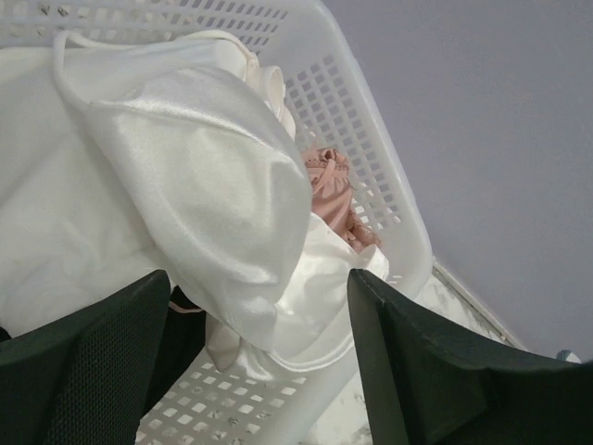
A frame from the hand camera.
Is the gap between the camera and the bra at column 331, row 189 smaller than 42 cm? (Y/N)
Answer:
Y
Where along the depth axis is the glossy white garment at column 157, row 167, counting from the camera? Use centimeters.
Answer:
15.2 cm, roughly.
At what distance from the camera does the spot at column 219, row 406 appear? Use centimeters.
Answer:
22.0 cm.
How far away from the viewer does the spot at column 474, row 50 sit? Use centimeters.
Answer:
Estimated at 36.4 cm.
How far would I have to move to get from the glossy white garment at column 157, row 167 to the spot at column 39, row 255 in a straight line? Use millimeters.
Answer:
Close to 52 mm.
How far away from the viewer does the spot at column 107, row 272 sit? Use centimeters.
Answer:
About 15.0 cm.
